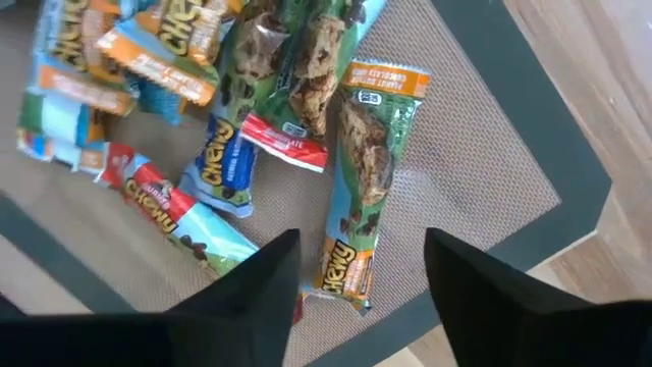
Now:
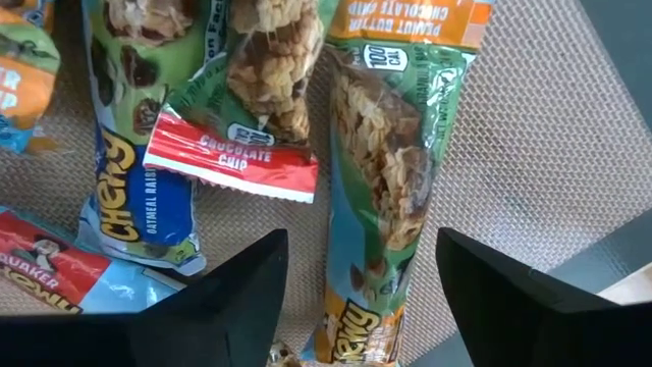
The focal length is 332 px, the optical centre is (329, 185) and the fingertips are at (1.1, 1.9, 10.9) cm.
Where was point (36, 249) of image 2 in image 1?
[162, 184]
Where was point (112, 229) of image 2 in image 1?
[208, 176]
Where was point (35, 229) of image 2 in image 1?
[162, 174]
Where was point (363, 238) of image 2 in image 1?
[349, 199]
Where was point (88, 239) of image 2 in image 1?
[185, 186]
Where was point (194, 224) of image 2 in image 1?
[250, 183]
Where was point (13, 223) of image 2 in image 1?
[152, 169]
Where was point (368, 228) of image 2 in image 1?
[353, 193]
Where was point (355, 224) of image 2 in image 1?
[345, 191]
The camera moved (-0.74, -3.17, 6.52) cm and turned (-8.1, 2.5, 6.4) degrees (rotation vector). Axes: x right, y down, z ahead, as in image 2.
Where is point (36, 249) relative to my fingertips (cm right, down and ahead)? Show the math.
Same point in image 1: (162, 184)
Lens distortion: small
Without the rotation = (162, 184) rotated by (8.1, -2.5, -6.4) degrees = (141, 156)
Shift in x = 141 - 36 = 105 px
Pixels from centre = 141 - 329 = -188 px
Depth = (focal length * move right - pixels from centre * move ahead) / shift = (332 * (-0.74) - (-188) * 6.52) / 105 = (-245.68 - (-1225.76)) / 105 = 980.08 / 105 = 9.3 cm
Right of the camera = (x - centre x) * depth / focal length = (36 - 329) * 9.3 / 332 = -8.2 cm
Down from the camera = (y - centre y) * depth / focal length = (249 - 185) * 9.3 / 332 = 1.8 cm
From the fingertips = (right, down, depth) - fingertips = (-8.2, 1.8, 9.3) - (1.1, 1.9, 10.9) = (-9.3, -0.1, -1.6) cm
Between the fingers? no
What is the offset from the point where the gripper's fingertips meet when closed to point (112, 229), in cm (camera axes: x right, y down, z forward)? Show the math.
Same point in image 1: (208, 176)
Lens distortion: small
Without the rotation = (208, 176) rotated by (8.1, -2.5, -6.4) degrees = (187, 143)
Shift in y = 143 - 229 = -86 px
Pixels from centre = 143 - 185 = -42 px
Depth = (focal length * move down - pixels from centre * move ahead) / shift = (332 * (-3.17) - (-42) * 6.52) / (-86) = (-1052.44 - (-273.84)) / (-86) = -778.6 / (-86) = 9.1 cm
Right of the camera = (x - centre x) * depth / focal length = (112 - 329) * 9.1 / 332 = -5.9 cm
Down from the camera = (y - centre y) * depth / focal length = (229 - 185) * 9.1 / 332 = 1.2 cm
From the fingertips = (right, down, depth) - fingertips = (-5.9, 1.2, 9.1) - (1.1, 1.9, 10.9) = (-7.0, -0.7, -1.8) cm
Between the fingers? no
